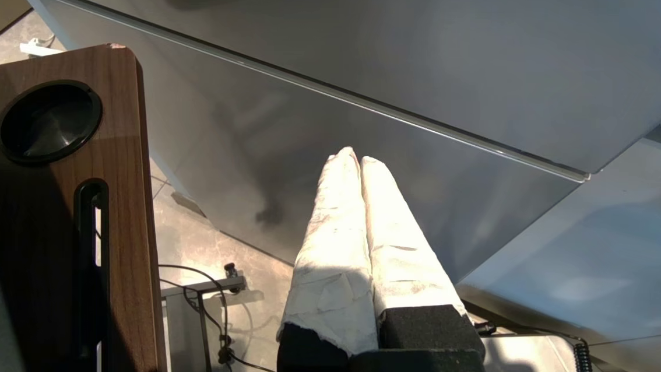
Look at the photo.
### How far is pixel column 259, row 242 beyond pixel column 263, row 84 as seen from the camera? Round it. Say it as you would aloud.
sixty centimetres

### Check which of pixel column 643, row 55 and pixel column 197, row 126 is farther from the camera.
pixel column 197, row 126

### Give me the range from the camera to pixel column 636, row 276. Round it. Say it as you would aloud.
fifty centimetres

